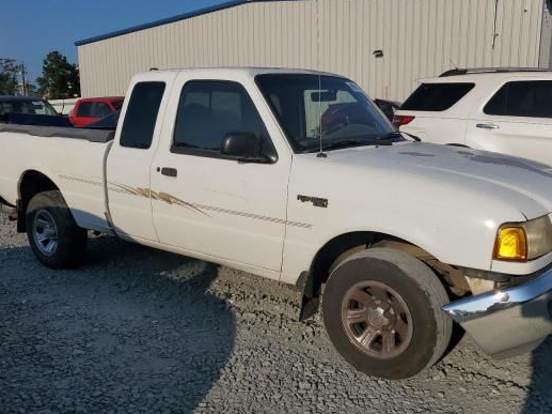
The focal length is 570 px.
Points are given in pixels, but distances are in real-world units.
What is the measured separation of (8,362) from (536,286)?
3.30m

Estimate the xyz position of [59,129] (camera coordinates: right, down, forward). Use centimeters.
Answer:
(-204, -72, 543)

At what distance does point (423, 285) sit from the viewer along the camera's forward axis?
10.4ft

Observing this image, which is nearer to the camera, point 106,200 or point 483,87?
point 106,200

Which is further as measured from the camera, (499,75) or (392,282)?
(499,75)

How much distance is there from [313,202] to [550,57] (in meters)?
18.5

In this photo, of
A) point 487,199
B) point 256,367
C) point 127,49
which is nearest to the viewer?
point 487,199

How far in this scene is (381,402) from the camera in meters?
3.23

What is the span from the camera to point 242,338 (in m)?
4.11

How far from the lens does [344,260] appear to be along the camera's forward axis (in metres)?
3.61

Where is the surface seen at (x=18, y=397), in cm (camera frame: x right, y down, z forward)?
(-150, 111, 334)

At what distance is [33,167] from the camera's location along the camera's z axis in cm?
564

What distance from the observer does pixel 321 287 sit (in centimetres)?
414

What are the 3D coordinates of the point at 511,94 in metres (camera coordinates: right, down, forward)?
(3.04, -1.45, 7.33)

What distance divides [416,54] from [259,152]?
15496 mm

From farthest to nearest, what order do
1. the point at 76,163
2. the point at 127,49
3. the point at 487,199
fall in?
the point at 127,49
the point at 76,163
the point at 487,199

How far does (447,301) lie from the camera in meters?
3.17

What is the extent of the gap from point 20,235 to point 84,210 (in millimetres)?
2424

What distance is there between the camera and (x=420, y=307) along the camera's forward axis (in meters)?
3.18

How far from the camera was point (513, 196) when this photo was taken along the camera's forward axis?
312 cm

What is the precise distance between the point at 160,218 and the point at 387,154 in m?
1.87

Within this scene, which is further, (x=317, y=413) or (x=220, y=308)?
(x=220, y=308)

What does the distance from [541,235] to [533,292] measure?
32 cm
